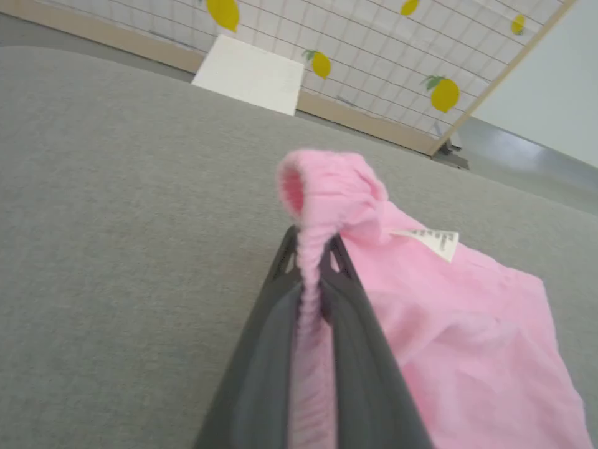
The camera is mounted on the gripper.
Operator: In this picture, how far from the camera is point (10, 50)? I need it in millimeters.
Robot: About 276 millimeters from the camera.
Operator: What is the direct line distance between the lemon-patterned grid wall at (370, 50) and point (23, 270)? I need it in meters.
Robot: About 0.747 meters.
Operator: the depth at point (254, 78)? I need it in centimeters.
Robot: The depth is 65.9 centimeters.
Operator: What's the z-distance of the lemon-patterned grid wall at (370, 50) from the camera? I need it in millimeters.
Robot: Somewhere near 690 millimeters.
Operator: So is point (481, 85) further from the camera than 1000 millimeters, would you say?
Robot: no
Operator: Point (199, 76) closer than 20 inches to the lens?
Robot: no
